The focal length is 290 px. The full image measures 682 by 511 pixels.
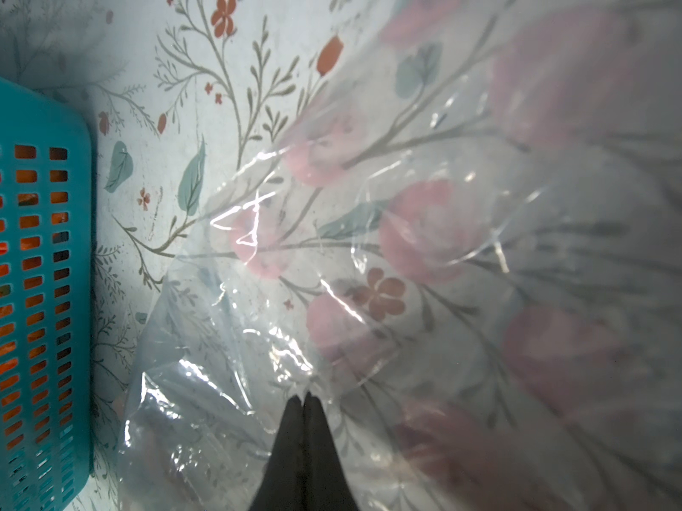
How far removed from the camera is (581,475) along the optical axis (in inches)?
3.01

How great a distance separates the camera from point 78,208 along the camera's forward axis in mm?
146

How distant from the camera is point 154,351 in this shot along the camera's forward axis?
15.0 centimetres

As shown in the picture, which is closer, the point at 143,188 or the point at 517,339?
the point at 517,339

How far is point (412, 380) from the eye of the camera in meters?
0.090

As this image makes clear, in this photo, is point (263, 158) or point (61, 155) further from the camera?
point (61, 155)

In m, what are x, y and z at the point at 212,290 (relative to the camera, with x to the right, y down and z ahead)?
(-0.058, 0.015, 0.123)

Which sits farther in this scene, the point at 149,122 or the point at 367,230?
the point at 149,122

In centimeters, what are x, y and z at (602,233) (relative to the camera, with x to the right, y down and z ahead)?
(5.5, -0.4, 6.8)

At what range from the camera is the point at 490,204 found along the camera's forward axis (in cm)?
7.5

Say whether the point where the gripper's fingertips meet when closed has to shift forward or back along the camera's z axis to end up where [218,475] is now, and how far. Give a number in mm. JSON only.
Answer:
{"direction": "forward", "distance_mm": 45}

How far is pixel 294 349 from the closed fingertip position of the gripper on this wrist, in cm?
2.1

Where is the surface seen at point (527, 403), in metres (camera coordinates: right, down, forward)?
(0.046, 0.035, 0.079)

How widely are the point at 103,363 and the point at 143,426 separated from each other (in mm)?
55

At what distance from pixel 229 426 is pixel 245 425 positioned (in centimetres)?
1.1

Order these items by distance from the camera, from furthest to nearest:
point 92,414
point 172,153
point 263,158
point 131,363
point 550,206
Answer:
1. point 92,414
2. point 131,363
3. point 172,153
4. point 263,158
5. point 550,206

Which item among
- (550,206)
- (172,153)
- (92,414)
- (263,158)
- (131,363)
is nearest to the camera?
(550,206)

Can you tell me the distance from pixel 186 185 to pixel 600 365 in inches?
5.70

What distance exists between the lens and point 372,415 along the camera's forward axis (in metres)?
0.098

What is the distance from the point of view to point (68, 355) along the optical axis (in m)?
0.166

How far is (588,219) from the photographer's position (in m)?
0.068

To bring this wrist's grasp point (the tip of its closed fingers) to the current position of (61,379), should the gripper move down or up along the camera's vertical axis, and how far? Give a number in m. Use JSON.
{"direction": "down", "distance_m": 0.026}

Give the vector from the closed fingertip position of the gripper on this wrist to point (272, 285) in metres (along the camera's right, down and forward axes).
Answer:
(-0.016, -0.038, 0.012)

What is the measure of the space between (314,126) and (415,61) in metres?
0.033

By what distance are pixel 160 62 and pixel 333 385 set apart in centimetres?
14.5

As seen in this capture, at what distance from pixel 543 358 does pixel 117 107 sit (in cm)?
19.8

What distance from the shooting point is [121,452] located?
7.30 inches
